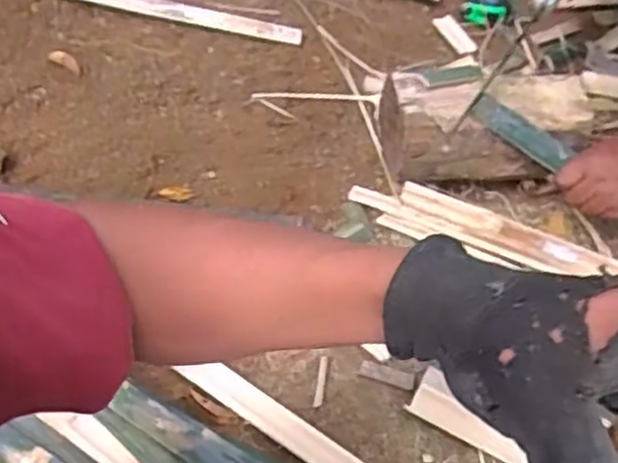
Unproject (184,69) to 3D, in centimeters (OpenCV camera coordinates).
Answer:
(-18.2, -23.2, 103.5)

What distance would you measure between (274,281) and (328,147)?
2.227ft

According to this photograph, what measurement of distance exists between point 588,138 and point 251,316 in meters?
0.715

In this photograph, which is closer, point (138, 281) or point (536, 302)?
point (536, 302)

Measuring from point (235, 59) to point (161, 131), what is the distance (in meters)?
0.187

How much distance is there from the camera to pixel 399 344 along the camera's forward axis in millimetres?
296

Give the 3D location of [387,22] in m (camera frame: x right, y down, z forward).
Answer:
(0.128, -0.335, 1.167)

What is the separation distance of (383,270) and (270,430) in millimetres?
487

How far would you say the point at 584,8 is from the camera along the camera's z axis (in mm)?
1203

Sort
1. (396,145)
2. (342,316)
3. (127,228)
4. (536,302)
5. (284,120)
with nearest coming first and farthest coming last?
(536,302) < (342,316) < (127,228) < (396,145) < (284,120)

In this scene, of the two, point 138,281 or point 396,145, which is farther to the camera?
point 396,145

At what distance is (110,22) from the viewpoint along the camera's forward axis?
110.1 centimetres

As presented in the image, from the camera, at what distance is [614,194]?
84.4 cm

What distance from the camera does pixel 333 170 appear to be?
0.960 metres

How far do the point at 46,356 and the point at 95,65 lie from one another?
2.725ft

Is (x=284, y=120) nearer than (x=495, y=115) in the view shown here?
No

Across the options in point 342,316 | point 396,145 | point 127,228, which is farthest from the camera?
point 396,145

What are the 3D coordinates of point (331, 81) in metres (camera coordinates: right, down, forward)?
(0.033, -0.218, 1.047)

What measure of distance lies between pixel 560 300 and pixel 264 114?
773 mm

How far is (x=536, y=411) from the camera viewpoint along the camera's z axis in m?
0.239

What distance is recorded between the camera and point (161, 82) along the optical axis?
989 millimetres

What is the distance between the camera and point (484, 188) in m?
0.962

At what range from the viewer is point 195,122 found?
3.194ft
